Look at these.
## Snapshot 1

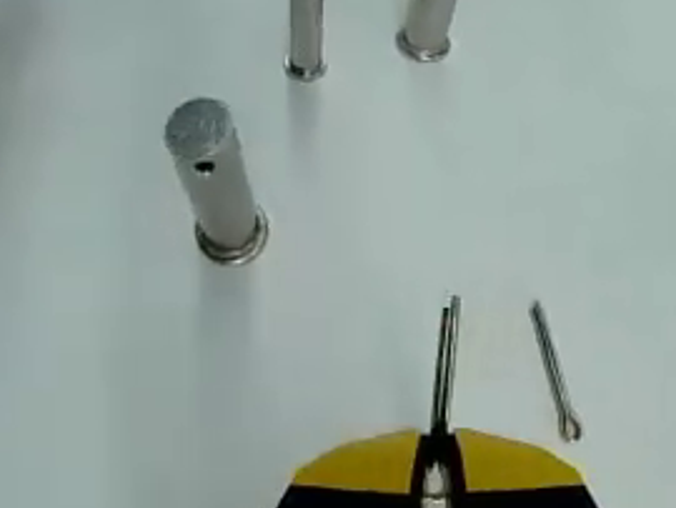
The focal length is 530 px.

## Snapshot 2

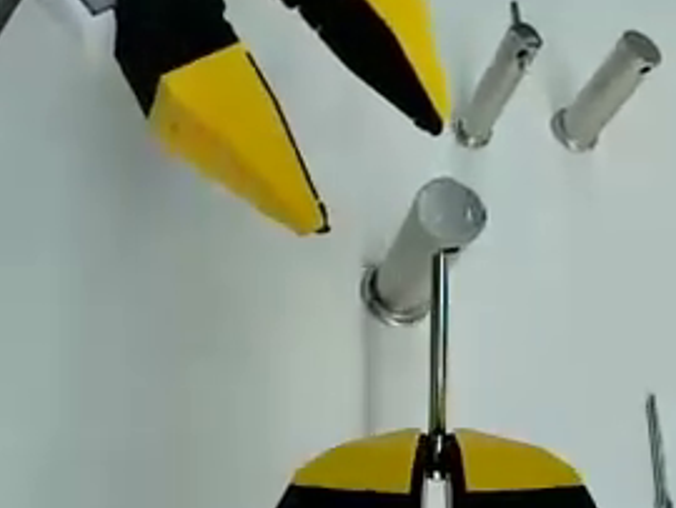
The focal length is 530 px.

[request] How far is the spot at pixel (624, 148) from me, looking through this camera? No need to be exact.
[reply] The spot at pixel (624, 148) has a depth from the camera of 24 centimetres.
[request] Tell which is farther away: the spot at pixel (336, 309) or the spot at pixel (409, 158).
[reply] Between the spot at pixel (336, 309) and the spot at pixel (409, 158), the greater distance from the camera belongs to the spot at pixel (409, 158).
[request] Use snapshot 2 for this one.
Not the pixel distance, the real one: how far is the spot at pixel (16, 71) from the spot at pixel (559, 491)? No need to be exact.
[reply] As the crow flies, the spot at pixel (16, 71) to the spot at pixel (559, 491) is 26 centimetres.
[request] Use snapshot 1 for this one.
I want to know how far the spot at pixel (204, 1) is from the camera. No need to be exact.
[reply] Seen from the camera, the spot at pixel (204, 1) lies at a depth of 24 centimetres.
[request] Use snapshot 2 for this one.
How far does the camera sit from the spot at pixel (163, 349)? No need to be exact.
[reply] In camera coordinates, the spot at pixel (163, 349) has a depth of 17 centimetres.
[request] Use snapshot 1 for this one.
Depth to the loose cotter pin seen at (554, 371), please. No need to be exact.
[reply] The photo places the loose cotter pin seen at (554, 371) at a depth of 17 centimetres.
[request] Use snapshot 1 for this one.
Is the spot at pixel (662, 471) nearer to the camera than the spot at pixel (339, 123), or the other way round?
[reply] Of the spot at pixel (339, 123) and the spot at pixel (662, 471), nearest the camera position is the spot at pixel (662, 471).
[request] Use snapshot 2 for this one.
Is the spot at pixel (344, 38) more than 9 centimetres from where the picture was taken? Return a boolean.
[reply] True
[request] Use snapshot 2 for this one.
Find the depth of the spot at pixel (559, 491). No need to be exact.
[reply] In camera coordinates, the spot at pixel (559, 491) has a depth of 8 centimetres.
